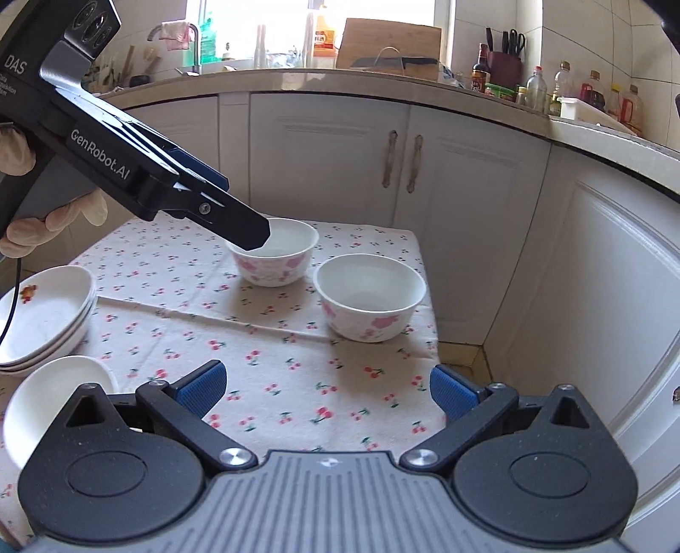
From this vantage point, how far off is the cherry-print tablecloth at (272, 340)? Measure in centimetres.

approx. 29.8 cm

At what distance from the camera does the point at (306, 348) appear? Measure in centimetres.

approx. 29.2 cm

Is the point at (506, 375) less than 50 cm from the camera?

no

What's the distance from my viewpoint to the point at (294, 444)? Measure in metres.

approx. 0.209 m

